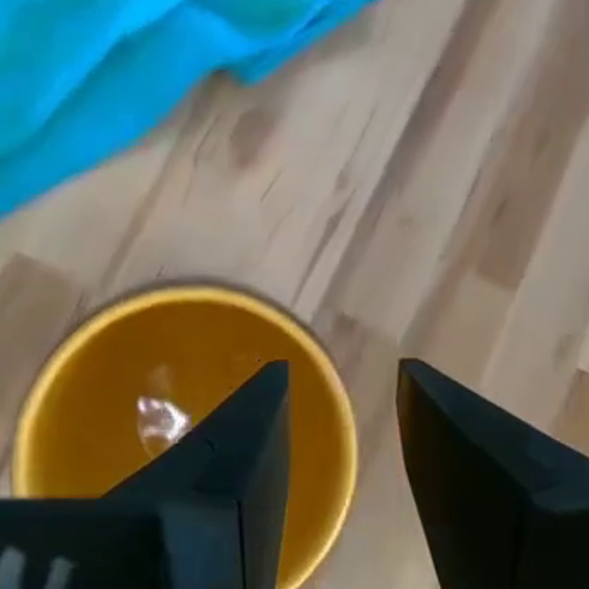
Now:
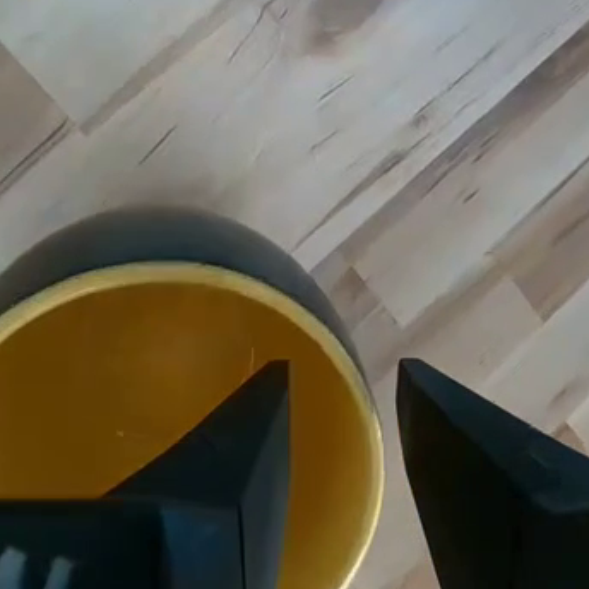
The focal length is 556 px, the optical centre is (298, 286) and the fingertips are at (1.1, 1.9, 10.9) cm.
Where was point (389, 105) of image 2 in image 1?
[314, 183]
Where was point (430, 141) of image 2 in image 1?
[357, 194]
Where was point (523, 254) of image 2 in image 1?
[471, 246]
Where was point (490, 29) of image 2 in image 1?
[366, 100]
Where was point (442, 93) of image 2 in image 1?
[351, 156]
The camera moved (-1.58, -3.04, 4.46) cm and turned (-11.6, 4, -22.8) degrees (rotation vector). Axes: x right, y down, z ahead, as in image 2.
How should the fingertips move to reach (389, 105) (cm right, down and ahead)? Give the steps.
Same point in image 1: (314, 183)
Lens distortion: small
Without the rotation = (314, 183) rotated by (11.6, -4, 22.8) degrees = (340, 71)
Shift in x = 340 - 389 = -49 px
Pixels from centre = 340 - 298 = 42 px
Depth = (focal length · move right - pixels from centre · move ahead) / shift = (556 · (-1.58) - 42 · 4.46) / (-49) = (-878.48 - 187.32) / (-49) = -1065.8 / (-49) = 21.8 cm
Right of the camera = (x - centre x) · depth / focal length = (389 - 298) · 21.8 / 556 = 3.6 cm
Down from the camera = (y - centre y) · depth / focal length = (105 - 286) · 21.8 / 556 = -7.1 cm
From the fingertips = (right, down, depth) - fingertips = (3.6, -7.1, 21.8) - (1.1, 1.9, 10.9) = (2.5, -9.0, 10.9) cm
Between the fingers? no
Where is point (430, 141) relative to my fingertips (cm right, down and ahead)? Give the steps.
Same point in image 1: (357, 194)
Lens distortion: small
Without the rotation = (357, 194) rotated by (11.6, -4, 22.8) degrees = (376, 101)
Shift in x = 376 - 430 = -54 px
Pixels from centre = 376 - 298 = 78 px
Depth = (focal length · move right - pixels from centre · move ahead) / shift = (556 · (-1.58) - 78 · 4.46) / (-54) = (-878.48 - 347.88) / (-54) = -1226.36 / (-54) = 22.7 cm
Right of the camera = (x - centre x) · depth / focal length = (430 - 298) · 22.7 / 556 = 5.4 cm
Down from the camera = (y - centre y) · depth / focal length = (141 - 286) · 22.7 / 556 = -5.9 cm
From the fingertips = (right, down, depth) - fingertips = (5.4, -5.9, 22.7) - (1.1, 1.9, 10.9) = (4.3, -7.8, 11.8) cm
Between the fingers? no
